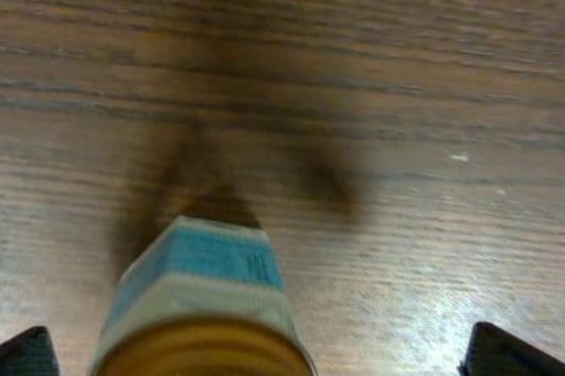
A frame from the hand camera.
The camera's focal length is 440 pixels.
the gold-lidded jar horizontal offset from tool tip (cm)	0.7 to the left
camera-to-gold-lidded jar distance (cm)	6.3
